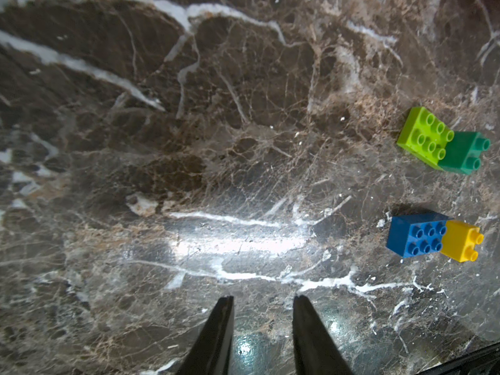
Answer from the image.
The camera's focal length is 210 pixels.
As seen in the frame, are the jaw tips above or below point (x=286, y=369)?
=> above
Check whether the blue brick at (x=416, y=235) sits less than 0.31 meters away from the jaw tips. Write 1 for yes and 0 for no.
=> 1
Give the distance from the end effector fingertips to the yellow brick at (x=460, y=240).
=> 0.208 meters
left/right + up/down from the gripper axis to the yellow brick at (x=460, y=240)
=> right 0.183 meters; down 0.040 meters
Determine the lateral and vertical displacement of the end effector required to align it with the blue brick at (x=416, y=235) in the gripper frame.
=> right 0.138 meters; down 0.032 meters
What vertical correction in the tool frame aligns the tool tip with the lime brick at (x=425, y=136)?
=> up 0.044 meters
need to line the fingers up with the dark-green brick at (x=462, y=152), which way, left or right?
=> right
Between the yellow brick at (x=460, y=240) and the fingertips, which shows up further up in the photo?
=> the yellow brick at (x=460, y=240)
